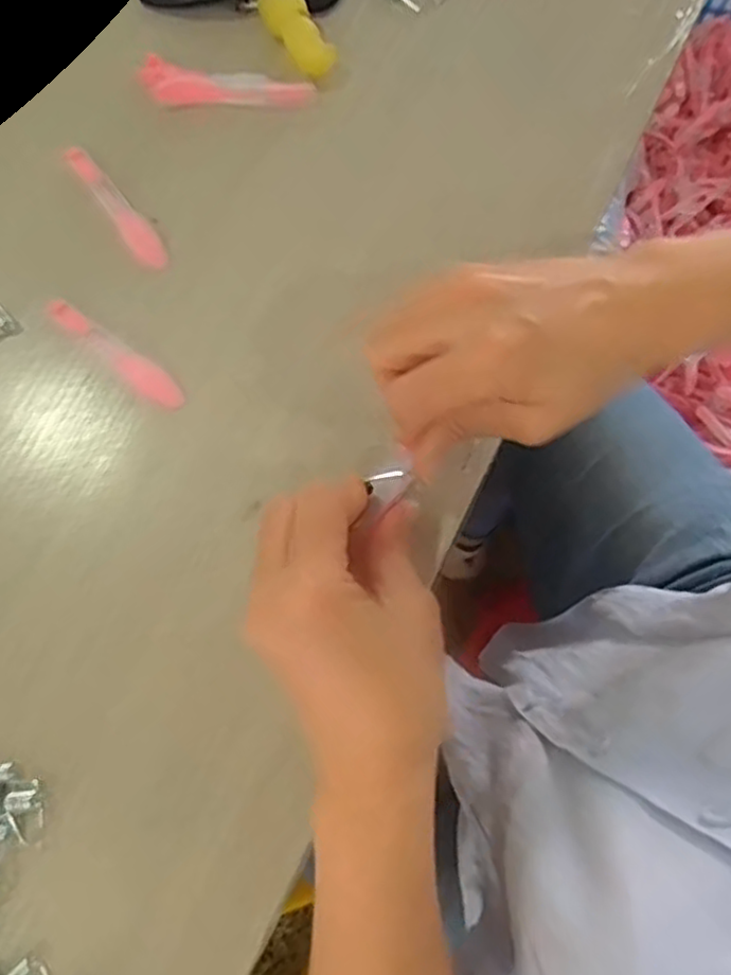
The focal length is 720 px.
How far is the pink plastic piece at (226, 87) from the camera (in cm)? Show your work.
Edges: (139, 71), (307, 100)
Physical size ≈ 8.8 cm
Size in the image = sqrt((307 - 139)^2 + (100 - 71)^2) = 170 px
Depth = focal length * physical size / size in the image = 720 * 8.8 / 170 = 37.3 cm
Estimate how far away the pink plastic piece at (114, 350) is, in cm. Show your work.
Edges: (47, 311), (182, 404)
Physical size ≈ 7.8 cm
Size in the image = sqrt((182 - 47)^2 + (404 - 311)^2) = 164 px
Depth = focal length * physical size / size in the image = 720 * 7.8 / 164 = 34.2 cm
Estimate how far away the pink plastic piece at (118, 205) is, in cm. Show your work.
Edges: (75, 147), (161, 269)
Physical size ≈ 7.4 cm
Size in the image = sqrt((161 - 75)^2 + (269 - 147)^2) = 149 px
Depth = focal length * physical size / size in the image = 720 * 7.4 / 149 = 35.8 cm
